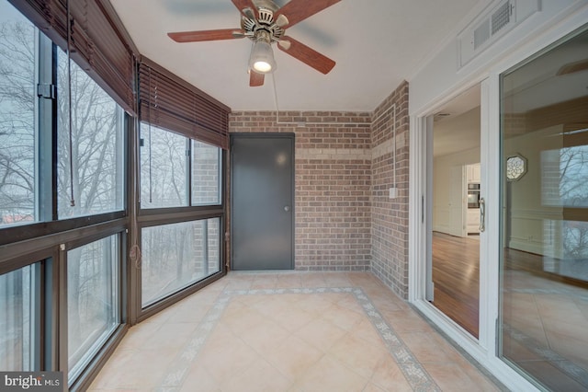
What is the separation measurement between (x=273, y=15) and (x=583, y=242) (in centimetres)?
213

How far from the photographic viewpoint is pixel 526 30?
3.85 ft

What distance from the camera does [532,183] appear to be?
4.28 ft

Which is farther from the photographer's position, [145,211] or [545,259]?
[145,211]

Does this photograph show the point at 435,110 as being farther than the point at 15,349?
Yes

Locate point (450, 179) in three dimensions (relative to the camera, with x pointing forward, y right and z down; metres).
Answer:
(6.34, 4.73, -0.49)

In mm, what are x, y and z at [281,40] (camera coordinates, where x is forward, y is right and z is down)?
(1369, -81, -1009)

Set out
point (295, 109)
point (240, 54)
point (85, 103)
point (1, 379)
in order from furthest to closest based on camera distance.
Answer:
point (295, 109) > point (240, 54) > point (85, 103) > point (1, 379)

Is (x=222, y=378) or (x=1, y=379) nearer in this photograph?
(x=1, y=379)

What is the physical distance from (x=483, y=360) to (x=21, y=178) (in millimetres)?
2958

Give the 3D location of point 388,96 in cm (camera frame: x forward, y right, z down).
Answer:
(277, 124, -131)

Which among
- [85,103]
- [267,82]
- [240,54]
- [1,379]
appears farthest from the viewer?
[267,82]

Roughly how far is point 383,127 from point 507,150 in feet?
5.39

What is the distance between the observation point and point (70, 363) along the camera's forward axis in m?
1.32

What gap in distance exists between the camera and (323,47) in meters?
1.84

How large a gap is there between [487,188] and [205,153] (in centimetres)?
297

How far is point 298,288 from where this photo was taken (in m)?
2.65

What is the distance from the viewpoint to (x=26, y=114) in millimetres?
1036

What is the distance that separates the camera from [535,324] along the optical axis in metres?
1.30

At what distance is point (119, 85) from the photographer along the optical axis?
5.25 ft

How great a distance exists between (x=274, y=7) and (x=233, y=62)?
89 cm

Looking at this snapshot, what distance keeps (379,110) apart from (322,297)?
103 inches

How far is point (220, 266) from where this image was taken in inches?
120
